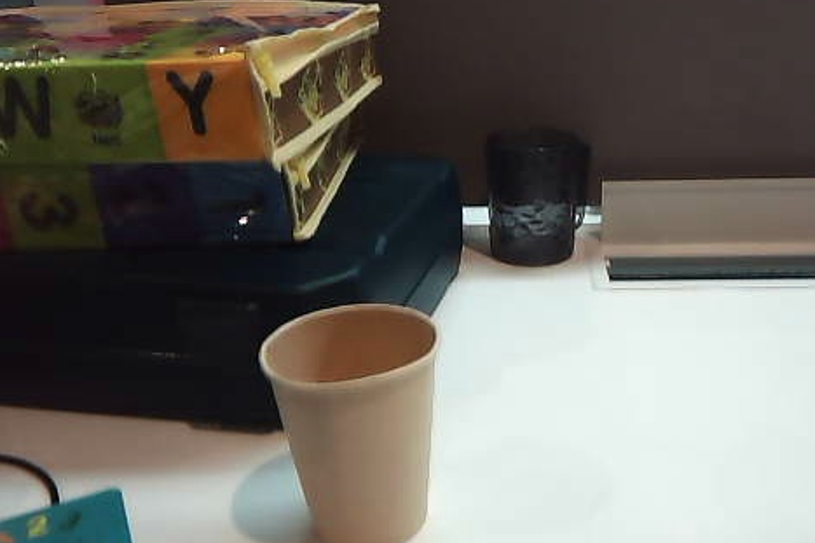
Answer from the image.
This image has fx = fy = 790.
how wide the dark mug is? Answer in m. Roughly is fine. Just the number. 0.08
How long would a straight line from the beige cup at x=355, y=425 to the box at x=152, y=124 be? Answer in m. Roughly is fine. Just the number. 0.20
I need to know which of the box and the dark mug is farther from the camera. dark mug
